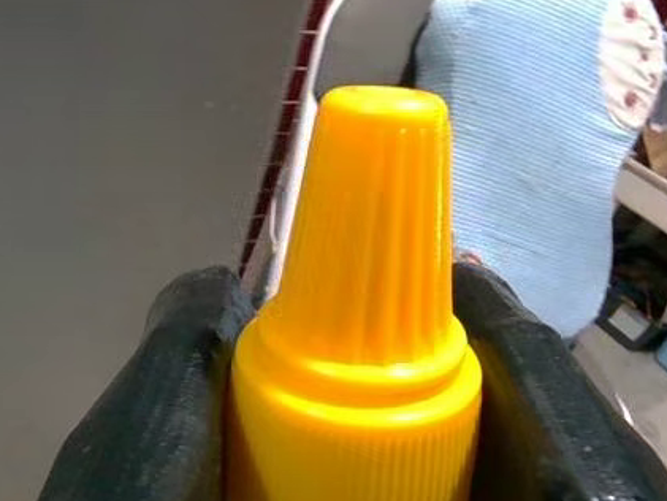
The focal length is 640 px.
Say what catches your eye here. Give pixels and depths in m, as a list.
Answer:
- yellow-capped sauce bottle (357, 362): 0.065 m

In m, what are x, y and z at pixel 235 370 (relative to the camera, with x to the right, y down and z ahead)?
(-0.011, 0.013, 0.070)

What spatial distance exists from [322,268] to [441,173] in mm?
15

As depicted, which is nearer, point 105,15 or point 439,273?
point 439,273

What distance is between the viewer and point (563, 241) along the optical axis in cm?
72.4

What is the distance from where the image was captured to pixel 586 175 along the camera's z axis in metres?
0.73

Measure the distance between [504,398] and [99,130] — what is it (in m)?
0.24

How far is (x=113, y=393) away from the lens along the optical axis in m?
0.06

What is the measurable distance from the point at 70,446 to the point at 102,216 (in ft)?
0.83

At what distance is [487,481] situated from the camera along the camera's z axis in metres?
0.07

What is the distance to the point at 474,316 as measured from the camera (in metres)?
0.08

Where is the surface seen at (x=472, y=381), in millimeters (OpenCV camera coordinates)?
(15, 14, 70)

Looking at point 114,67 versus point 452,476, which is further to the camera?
point 114,67

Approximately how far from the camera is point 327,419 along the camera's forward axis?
2.48 inches

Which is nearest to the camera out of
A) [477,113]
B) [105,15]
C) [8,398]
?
[105,15]

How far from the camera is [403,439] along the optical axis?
6.4 cm

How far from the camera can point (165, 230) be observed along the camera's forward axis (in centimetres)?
32.5

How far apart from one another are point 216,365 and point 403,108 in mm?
34
